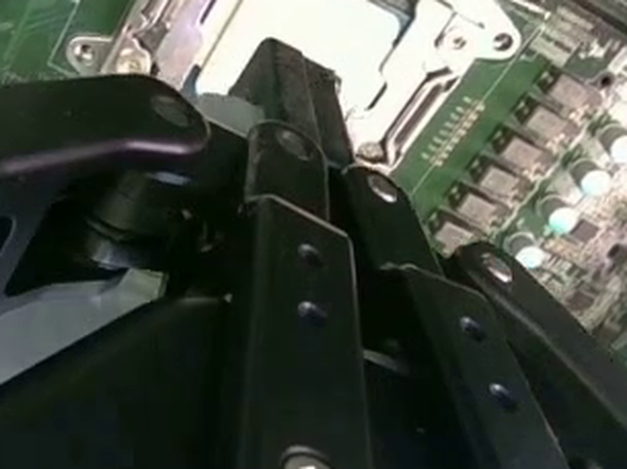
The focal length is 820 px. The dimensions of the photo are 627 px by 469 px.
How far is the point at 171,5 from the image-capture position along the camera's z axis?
19.7 centimetres

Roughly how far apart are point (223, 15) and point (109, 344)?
0.137 m

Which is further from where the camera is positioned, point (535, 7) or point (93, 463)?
point (535, 7)

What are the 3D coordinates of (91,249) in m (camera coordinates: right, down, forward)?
(-0.029, 0.002, 0.105)

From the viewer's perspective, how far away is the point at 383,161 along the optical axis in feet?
0.754

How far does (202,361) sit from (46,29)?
150 millimetres

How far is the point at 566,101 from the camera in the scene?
223 mm

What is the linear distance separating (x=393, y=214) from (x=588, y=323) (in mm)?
176

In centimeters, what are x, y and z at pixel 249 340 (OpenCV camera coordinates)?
(-0.6, 1.0, 7.8)

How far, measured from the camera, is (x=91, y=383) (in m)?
0.072

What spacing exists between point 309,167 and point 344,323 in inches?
1.50

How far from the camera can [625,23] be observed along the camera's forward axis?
214 millimetres

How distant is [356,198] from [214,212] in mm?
22

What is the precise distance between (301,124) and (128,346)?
0.214ft

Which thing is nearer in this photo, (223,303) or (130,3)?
(223,303)

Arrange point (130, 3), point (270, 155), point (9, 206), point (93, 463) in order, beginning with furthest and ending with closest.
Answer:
point (130, 3) → point (270, 155) → point (9, 206) → point (93, 463)

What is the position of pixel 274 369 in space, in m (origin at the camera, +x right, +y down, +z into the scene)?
(-0.004, 0.012, 0.075)

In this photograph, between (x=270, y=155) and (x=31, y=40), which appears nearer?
(x=270, y=155)

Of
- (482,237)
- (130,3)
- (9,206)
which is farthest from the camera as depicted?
(482,237)

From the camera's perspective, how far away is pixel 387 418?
0.088m

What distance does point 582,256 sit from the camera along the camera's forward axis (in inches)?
10.27

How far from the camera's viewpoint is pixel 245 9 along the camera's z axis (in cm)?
19.7

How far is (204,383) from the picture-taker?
0.079 m
